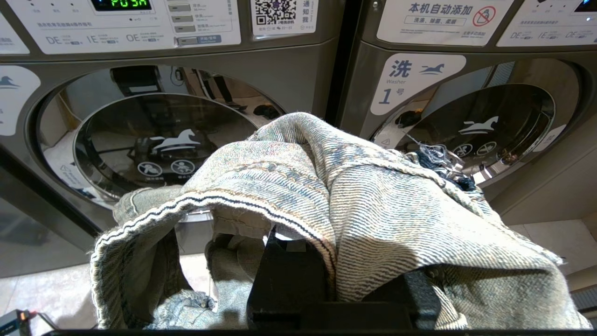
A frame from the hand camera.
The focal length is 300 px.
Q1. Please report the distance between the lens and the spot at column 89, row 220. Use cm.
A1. 90.3 cm

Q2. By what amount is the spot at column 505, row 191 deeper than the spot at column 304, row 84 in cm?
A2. 54.3 cm

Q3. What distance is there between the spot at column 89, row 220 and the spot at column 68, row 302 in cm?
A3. 35.4 cm

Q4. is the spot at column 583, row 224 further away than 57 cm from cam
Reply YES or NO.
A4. YES

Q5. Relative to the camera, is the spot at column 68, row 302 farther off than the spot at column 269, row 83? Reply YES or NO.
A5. YES

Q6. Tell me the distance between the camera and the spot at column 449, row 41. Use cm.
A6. 49.9 cm

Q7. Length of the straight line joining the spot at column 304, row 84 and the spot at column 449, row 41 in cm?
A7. 25.3 cm

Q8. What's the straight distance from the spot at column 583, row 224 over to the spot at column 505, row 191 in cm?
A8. 54.6 cm

